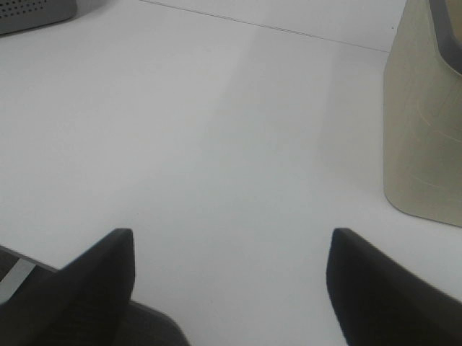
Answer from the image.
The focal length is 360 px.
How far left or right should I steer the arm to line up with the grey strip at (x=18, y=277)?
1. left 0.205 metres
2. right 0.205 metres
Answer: 1. left 0.205 metres
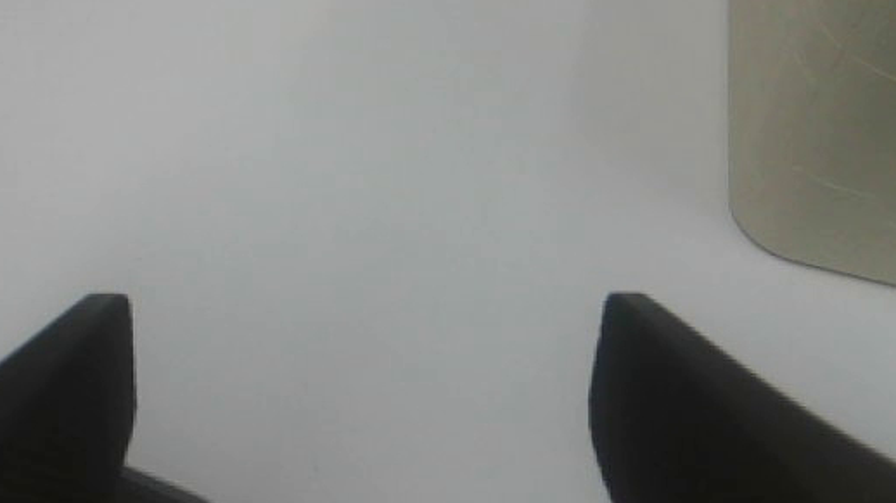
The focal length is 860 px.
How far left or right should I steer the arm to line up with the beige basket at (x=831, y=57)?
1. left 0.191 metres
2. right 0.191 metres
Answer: 2. right 0.191 metres
